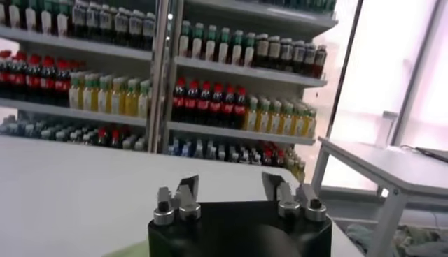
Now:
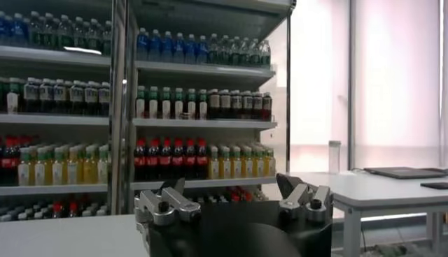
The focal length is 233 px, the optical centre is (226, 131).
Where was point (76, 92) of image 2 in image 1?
[121, 21]
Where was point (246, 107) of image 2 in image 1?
[295, 60]
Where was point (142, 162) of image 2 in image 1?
[180, 103]
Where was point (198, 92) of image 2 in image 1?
[246, 35]
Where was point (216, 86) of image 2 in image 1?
[267, 30]
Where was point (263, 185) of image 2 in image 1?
[297, 145]
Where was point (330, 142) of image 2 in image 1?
[385, 113]
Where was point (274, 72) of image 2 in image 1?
[336, 22]
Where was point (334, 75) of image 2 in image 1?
[408, 33]
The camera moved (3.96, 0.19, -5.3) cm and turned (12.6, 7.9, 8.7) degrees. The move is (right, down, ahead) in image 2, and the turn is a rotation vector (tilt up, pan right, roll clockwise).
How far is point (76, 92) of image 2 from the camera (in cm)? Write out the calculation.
In image 1: (121, 21)
Lens distortion: small
With the camera's turn undone = (121, 21) rotated by (-12.6, -7.9, -8.7) degrees = (77, 92)
Parallax in x = 77 - 76 = 1 px, too small to triangulate
Depth by eye: about 124.4 cm
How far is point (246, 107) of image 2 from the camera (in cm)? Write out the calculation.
In image 1: (295, 60)
Lens distortion: small
With the camera's turn undone = (295, 60) rotated by (-12.6, -7.9, -8.7) degrees = (252, 108)
Parallax in x = 252 - 246 = 6 px, too small to triangulate
Depth by eye: about 147.3 cm
